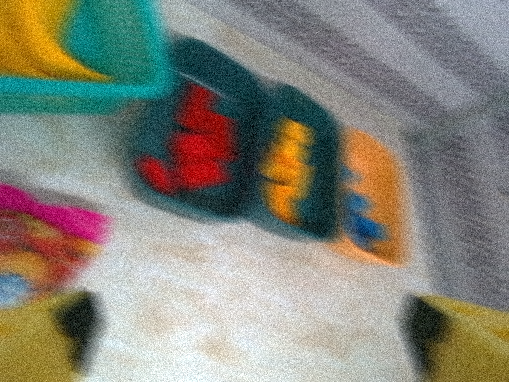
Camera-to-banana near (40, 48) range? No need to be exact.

~12 inches

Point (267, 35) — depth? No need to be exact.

~24 inches

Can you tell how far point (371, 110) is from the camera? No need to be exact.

~31 inches

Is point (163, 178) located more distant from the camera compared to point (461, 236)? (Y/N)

N

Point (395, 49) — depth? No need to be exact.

~25 inches

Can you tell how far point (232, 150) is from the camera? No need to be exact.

~19 inches

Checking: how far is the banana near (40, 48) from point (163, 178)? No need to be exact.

~7 inches

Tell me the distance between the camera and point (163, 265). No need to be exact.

~15 inches

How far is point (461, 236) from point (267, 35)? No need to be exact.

~26 inches

